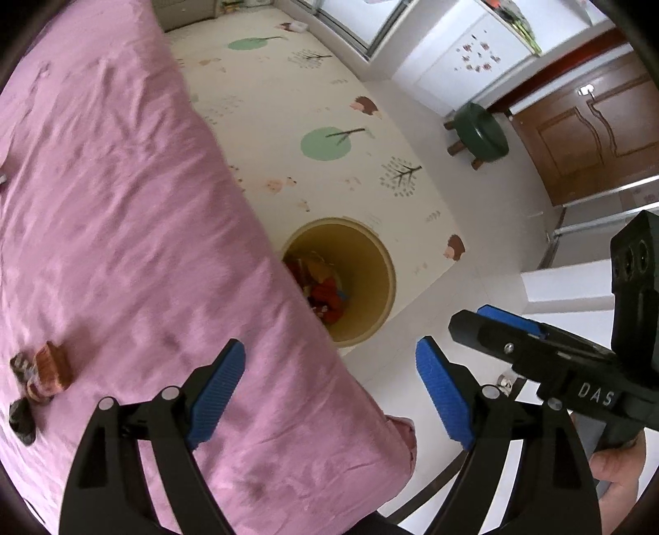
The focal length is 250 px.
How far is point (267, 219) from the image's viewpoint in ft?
2.547

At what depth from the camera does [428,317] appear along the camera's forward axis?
95.5 cm

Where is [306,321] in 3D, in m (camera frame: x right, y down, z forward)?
(-0.026, 0.049, 0.268)

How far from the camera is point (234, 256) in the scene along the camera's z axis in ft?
0.805

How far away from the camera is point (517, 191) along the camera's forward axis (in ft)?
4.470

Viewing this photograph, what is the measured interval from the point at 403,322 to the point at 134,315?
869mm

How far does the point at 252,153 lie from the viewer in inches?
30.60

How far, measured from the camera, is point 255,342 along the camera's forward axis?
0.236 meters

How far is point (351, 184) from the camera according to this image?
0.892m

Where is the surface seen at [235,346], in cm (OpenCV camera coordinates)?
(-4.3, 3.2, 10.5)

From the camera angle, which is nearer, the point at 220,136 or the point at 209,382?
the point at 209,382

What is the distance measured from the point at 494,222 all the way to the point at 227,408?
4.836 ft

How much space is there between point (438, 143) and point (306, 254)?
0.972 meters

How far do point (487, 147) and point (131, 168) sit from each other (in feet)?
4.361

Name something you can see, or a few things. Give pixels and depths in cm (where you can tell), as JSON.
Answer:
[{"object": "patterned play mat", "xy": [288, 115], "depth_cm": 83.7}, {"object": "green stool", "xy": [480, 132], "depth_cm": 91.4}, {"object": "yellow bin", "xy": [370, 255], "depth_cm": 62.8}, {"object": "brown door", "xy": [593, 128]}]

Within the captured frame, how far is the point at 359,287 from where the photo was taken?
0.735 meters

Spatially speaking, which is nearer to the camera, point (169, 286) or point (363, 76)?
point (169, 286)

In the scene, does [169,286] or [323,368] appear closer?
[169,286]
